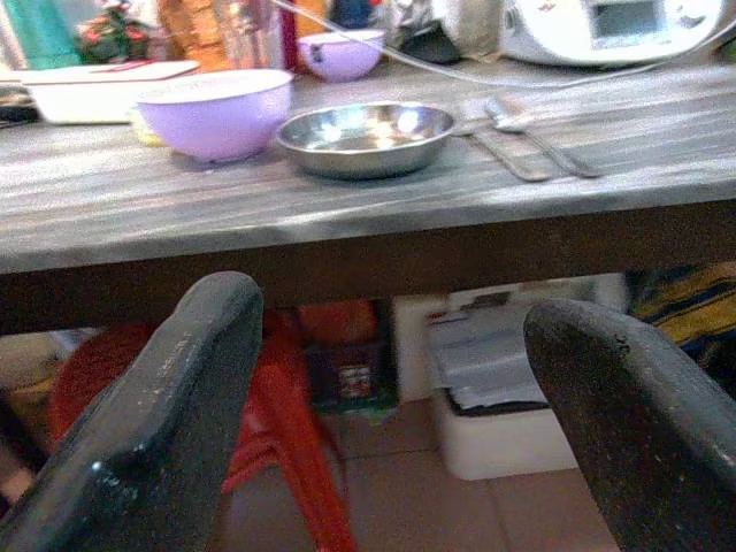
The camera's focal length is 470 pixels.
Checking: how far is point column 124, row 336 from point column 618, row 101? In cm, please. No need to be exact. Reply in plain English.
Measured point to point, point column 124, row 336 and point column 618, row 101 are 71 centimeters apart.
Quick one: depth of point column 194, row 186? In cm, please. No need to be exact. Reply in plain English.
Point column 194, row 186 sits 40 centimeters from the camera.
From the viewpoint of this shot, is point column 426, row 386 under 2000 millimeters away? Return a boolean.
True
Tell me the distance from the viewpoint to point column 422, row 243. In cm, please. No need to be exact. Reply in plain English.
The distance from the camera to point column 422, row 243 is 33 centimeters.
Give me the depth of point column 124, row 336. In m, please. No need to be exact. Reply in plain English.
Seen from the camera, point column 124, row 336 lies at a depth of 0.65 meters.
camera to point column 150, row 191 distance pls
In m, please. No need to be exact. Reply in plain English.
Point column 150, row 191 has a depth from the camera of 0.41 meters.
